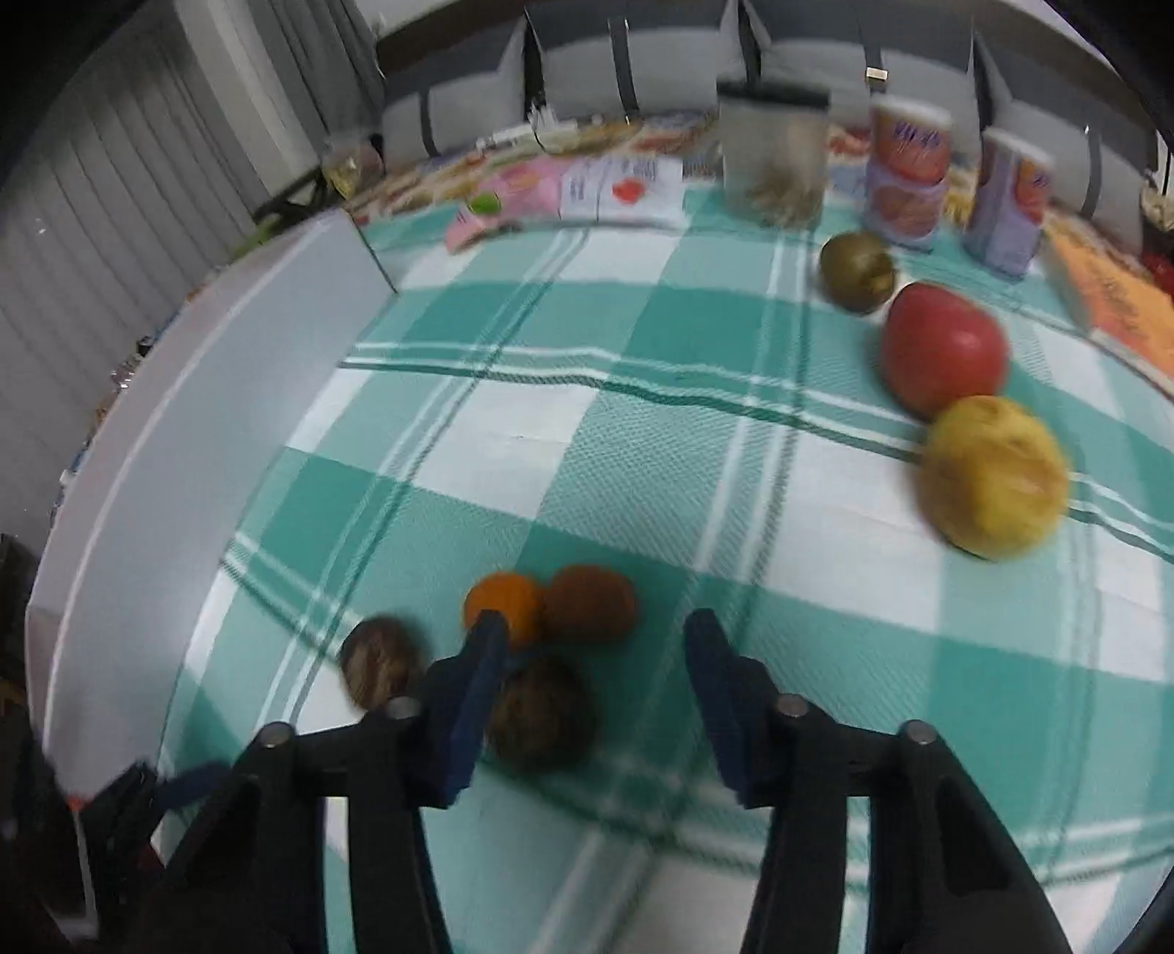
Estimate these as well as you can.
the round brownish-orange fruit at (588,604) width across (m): 0.031
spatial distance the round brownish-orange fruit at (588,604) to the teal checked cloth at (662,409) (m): 0.105
